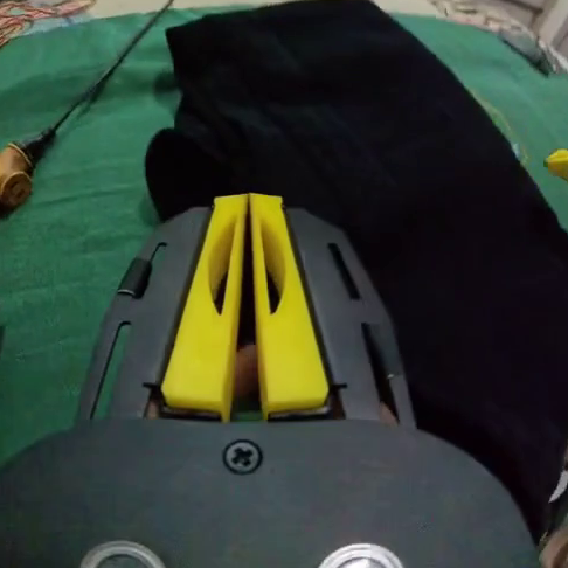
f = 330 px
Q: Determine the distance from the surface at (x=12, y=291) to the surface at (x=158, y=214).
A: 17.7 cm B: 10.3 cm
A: A
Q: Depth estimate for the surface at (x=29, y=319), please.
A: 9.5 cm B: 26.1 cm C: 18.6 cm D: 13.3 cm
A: B
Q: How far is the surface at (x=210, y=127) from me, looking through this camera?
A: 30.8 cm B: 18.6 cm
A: A
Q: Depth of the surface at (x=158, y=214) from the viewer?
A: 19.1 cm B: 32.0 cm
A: B
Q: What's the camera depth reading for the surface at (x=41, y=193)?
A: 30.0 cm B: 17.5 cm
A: A
